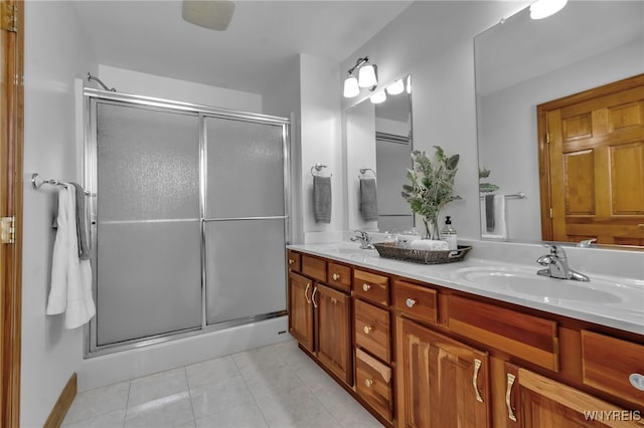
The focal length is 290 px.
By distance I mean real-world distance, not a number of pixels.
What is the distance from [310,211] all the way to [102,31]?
84.5 inches

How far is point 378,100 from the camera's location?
235 cm

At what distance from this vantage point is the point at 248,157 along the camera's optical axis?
254 cm

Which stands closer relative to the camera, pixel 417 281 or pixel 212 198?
pixel 417 281

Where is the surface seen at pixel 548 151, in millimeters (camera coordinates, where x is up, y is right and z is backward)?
(281, 1013, -1315)

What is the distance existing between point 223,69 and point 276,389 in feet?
9.32

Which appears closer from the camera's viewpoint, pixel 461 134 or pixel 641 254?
pixel 641 254

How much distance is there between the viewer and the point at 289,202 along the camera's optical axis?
272 centimetres

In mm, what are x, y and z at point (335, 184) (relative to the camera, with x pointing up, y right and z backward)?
(280, 128, -2783)

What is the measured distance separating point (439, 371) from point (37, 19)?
2.37 meters

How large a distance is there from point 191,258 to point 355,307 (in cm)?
139

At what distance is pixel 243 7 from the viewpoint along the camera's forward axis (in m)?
2.05

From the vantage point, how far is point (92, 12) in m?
2.06

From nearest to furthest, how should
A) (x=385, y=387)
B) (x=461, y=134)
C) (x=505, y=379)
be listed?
(x=505, y=379) < (x=385, y=387) < (x=461, y=134)

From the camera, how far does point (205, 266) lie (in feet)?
7.70

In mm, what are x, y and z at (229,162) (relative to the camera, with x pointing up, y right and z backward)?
(432, -767, -2455)

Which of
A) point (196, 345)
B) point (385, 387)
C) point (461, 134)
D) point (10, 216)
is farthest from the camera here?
point (196, 345)

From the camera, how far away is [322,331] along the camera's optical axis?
1.95 metres

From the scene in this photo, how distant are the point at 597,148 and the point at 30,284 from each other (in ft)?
8.02

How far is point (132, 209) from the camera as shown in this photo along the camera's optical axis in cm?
209

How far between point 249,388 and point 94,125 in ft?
6.71

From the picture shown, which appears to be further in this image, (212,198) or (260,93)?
(260,93)

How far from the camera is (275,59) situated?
2.75 m
